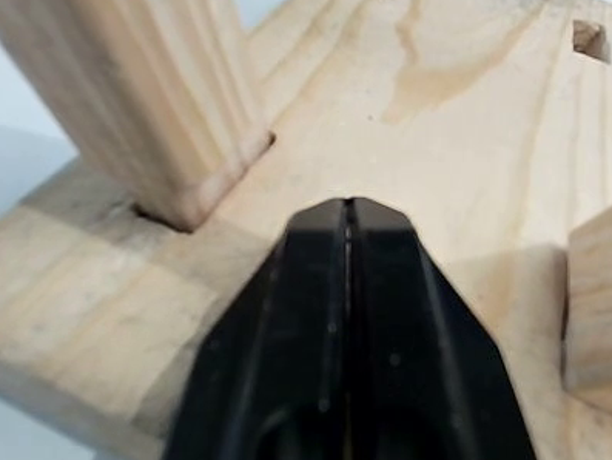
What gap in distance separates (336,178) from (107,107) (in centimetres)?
5.5

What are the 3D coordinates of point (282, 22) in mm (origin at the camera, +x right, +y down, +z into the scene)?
(-8, -68, 149)

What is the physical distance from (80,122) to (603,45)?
18.7cm

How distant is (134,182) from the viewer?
87 millimetres

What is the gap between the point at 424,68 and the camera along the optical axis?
142mm

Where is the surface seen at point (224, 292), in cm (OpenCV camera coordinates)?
(-1.5, 1.1, 8.9)

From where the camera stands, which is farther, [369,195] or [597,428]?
[369,195]

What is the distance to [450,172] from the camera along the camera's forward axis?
0.115 meters

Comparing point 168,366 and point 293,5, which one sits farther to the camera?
point 293,5

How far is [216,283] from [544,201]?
0.262ft

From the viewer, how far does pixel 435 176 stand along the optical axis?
11.4 centimetres

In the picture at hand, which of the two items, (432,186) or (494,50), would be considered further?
(494,50)

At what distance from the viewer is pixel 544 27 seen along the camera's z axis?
0.550 feet

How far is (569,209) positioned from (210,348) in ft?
0.303

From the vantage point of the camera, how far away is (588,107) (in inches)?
5.45

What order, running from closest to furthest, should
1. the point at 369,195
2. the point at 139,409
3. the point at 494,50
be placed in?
the point at 139,409 < the point at 369,195 < the point at 494,50

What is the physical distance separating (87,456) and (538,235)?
3.93 inches

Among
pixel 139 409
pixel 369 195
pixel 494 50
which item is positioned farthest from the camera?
pixel 494 50

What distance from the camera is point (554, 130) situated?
13.0 centimetres

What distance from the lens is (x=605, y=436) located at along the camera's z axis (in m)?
0.081

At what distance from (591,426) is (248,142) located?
8.4 centimetres

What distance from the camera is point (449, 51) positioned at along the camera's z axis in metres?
0.149

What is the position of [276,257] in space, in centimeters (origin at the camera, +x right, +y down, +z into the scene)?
(-0.4, 0.4, 7.4)
